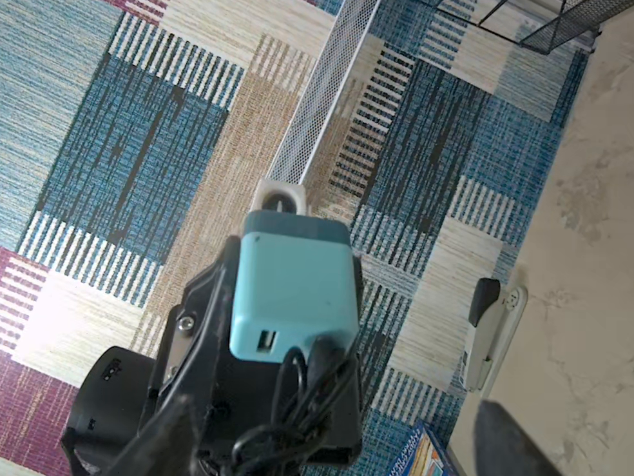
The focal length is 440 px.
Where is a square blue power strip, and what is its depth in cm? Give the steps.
Pixel: (297, 268)
Edges: (292, 346), (304, 216)
Apparent size = √((304 - 292)² + (346 - 216)²) = 131 px
Actual size ≈ 4.1 cm
Depth = focal length · actual size / apparent size = 440 · 4.1 / 131 = 13.8 cm
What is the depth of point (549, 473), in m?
0.074
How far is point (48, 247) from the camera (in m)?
0.680
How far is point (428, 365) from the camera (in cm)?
72.9
